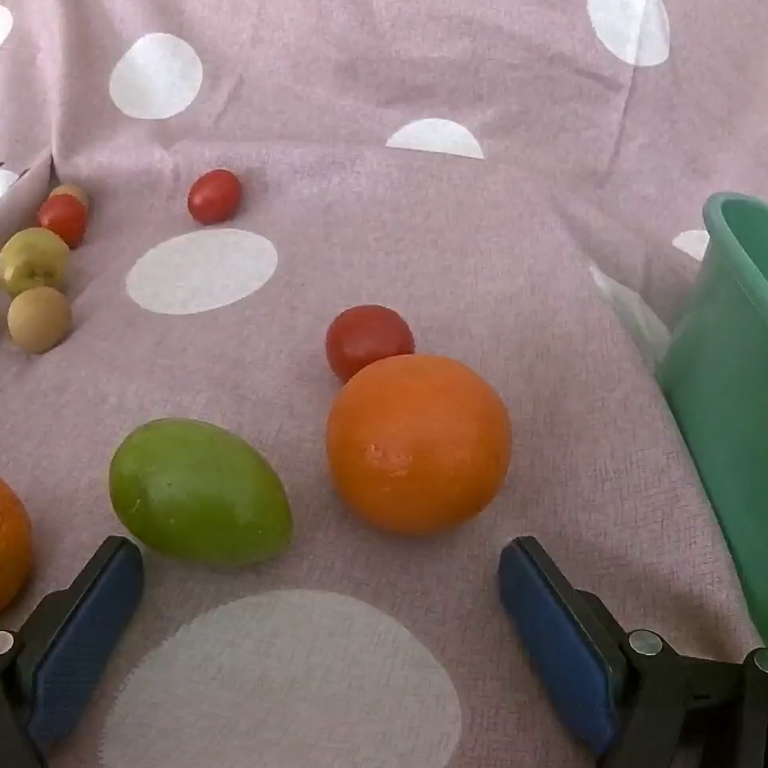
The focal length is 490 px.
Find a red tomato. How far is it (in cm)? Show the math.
Pixel: (364, 335)
Edges: (326, 354), (404, 321)
Span in the image = sqrt((404 - 326)^2 + (354 - 321)^2) = 85 px
Actual span ≈ 2.7 cm
Depth = focal length * actual span / span in the image = 490 * 2.7 / 85 = 15.6 cm
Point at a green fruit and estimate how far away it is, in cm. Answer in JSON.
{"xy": [192, 488], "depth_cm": 10.0}
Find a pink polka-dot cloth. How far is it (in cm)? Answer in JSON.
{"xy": [478, 96], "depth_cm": 25.8}
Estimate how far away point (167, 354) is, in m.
0.171
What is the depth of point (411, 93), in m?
0.267
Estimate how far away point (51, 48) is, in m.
0.232
